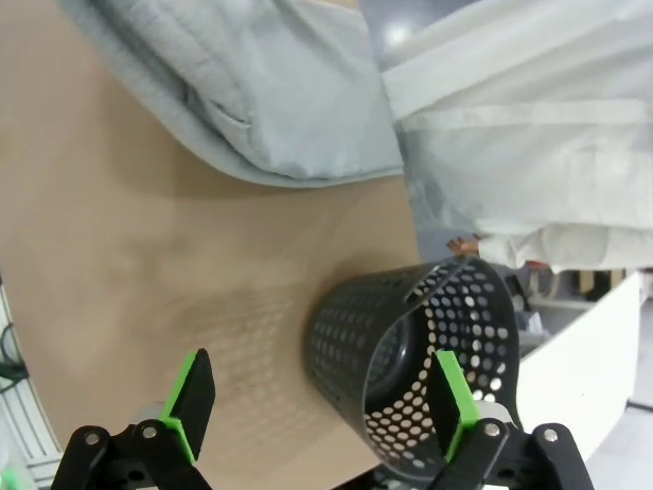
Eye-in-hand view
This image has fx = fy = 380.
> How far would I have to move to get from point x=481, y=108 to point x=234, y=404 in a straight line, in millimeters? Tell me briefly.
Somewhere around 534mm.
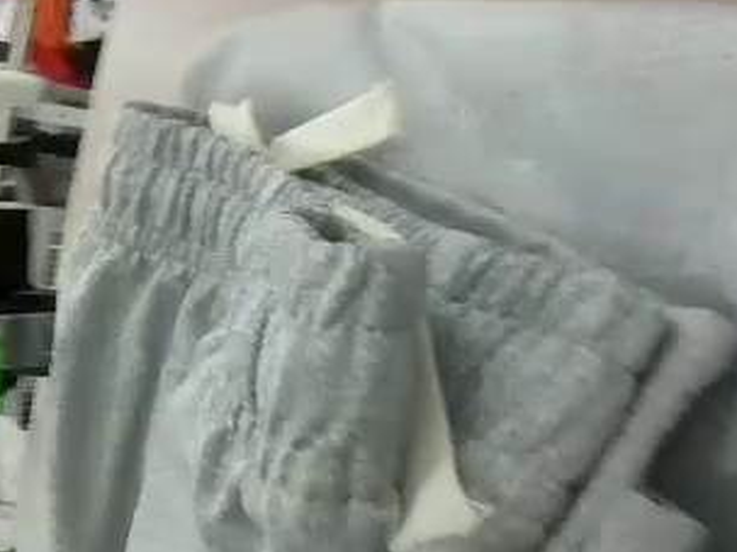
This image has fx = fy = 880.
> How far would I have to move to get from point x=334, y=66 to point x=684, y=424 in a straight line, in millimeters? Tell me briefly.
Somewhere around 153mm.
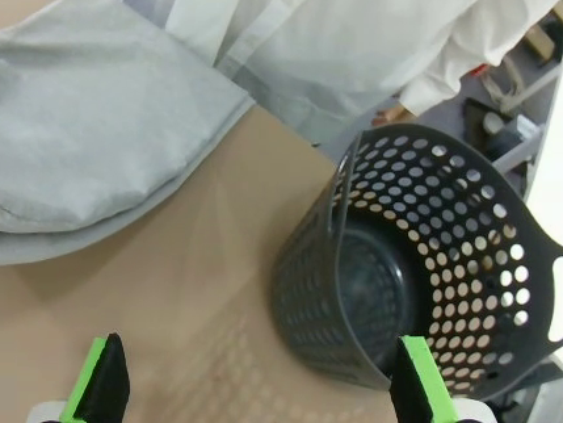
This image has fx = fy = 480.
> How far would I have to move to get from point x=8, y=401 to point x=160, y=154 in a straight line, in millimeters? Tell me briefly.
Somewhere around 307mm.
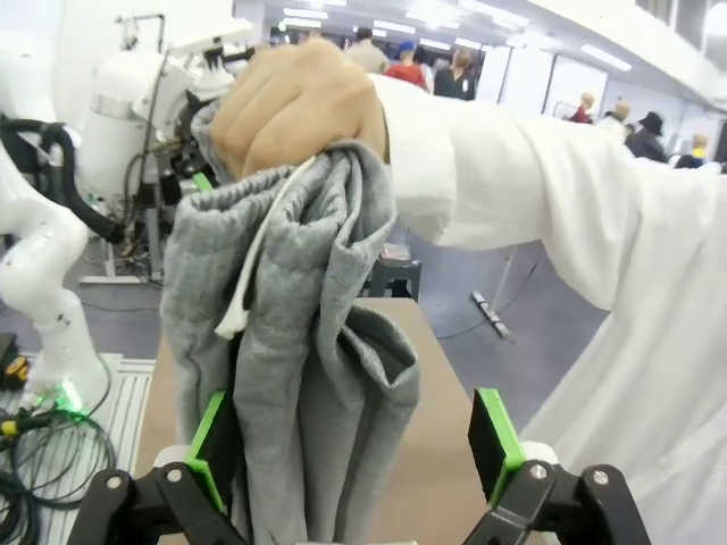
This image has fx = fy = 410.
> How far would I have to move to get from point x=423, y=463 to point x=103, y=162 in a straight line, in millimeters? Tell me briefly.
Somewhere around 619mm.
